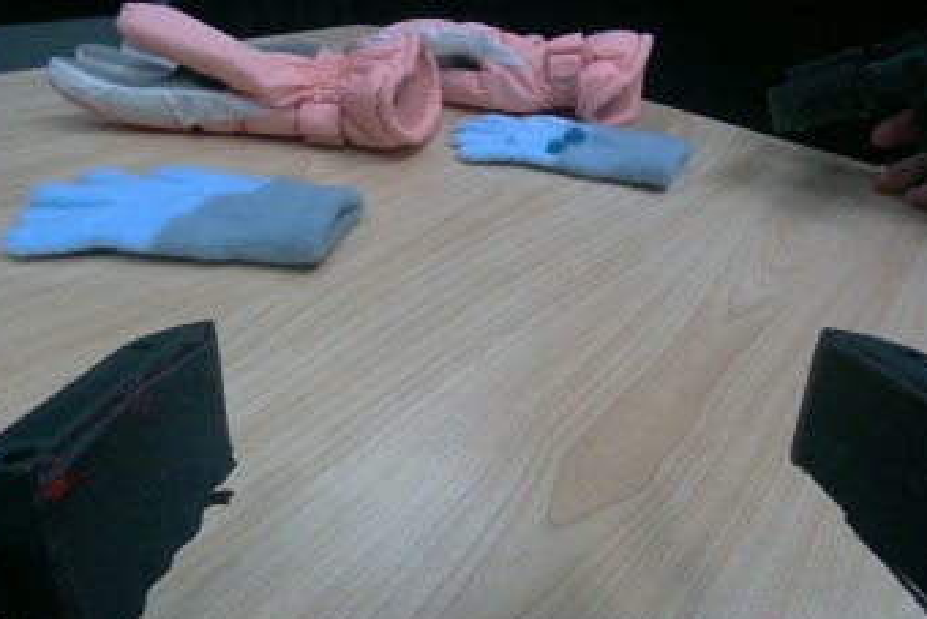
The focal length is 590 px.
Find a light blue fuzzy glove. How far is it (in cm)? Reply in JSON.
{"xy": [200, 214], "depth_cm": 24.1}
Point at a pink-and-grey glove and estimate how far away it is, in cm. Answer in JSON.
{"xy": [513, 74], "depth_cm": 38.2}
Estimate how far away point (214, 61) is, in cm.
30.9
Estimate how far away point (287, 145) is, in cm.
33.3
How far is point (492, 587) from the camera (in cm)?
13.5
